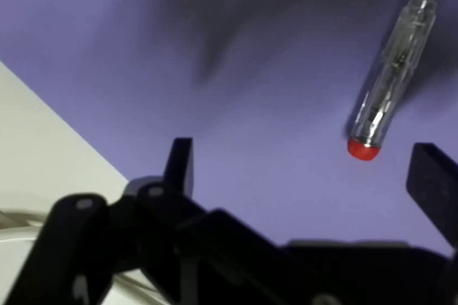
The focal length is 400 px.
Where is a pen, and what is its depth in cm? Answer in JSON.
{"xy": [393, 72], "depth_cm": 18.3}
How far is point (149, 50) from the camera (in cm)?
20.3
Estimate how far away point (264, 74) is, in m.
0.199
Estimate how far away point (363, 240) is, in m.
0.231
